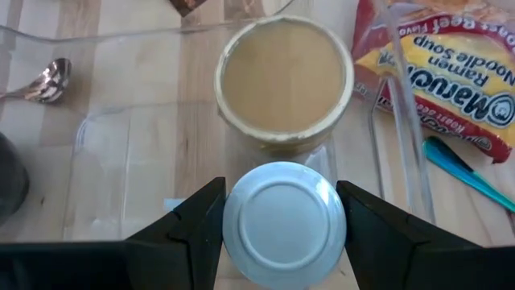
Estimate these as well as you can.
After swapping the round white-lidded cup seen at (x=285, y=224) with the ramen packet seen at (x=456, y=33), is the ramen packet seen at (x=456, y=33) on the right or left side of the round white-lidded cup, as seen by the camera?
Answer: left
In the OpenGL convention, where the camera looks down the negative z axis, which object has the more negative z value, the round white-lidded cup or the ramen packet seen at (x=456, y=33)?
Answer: the ramen packet
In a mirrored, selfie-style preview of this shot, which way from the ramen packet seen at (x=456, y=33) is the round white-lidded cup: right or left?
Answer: right
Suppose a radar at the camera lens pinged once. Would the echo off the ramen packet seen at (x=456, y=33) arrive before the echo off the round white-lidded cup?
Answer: no
